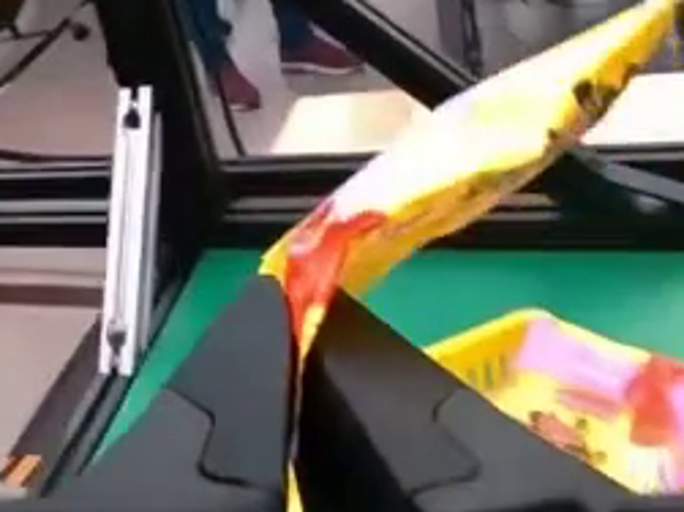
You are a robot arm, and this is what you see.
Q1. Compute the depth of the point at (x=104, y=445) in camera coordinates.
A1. 39.1 cm

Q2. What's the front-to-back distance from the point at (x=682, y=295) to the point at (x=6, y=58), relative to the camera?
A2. 219.5 cm

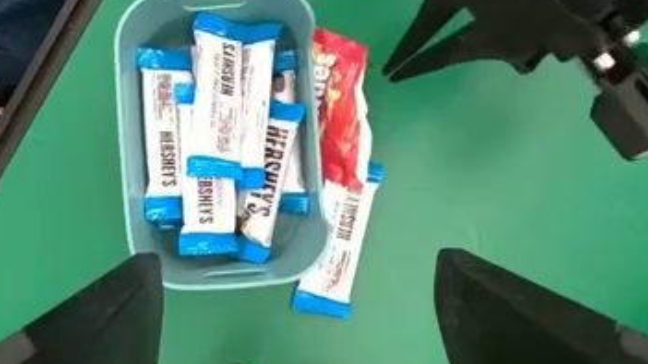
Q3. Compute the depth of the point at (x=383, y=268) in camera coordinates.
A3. 37.0 cm

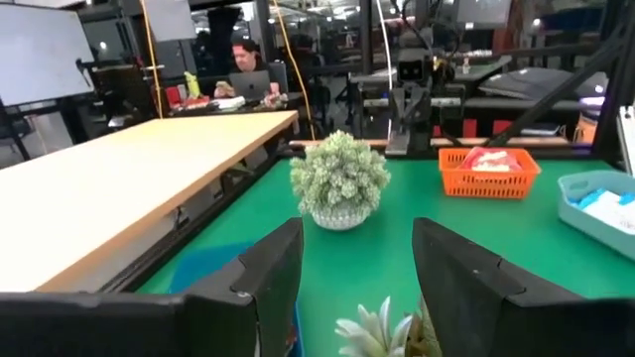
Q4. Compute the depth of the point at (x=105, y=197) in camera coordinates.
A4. 68.3 cm

